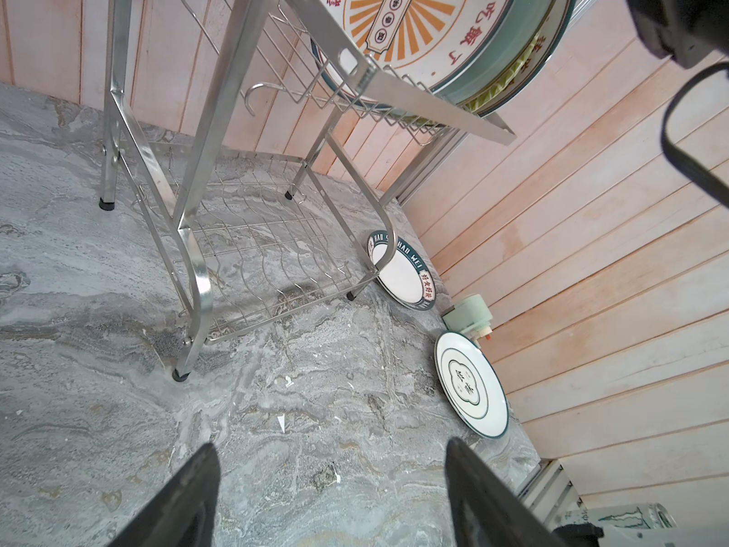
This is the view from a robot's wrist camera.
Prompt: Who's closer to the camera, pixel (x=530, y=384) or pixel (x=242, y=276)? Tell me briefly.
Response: Pixel (x=242, y=276), it seems.

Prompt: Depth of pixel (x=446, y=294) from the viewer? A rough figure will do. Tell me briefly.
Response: Somewhere near 0.80 m.

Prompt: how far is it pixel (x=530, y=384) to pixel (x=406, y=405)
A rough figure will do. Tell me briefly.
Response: Somewhere around 0.40 m.

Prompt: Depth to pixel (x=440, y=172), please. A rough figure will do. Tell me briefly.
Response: I'd say 0.91 m.

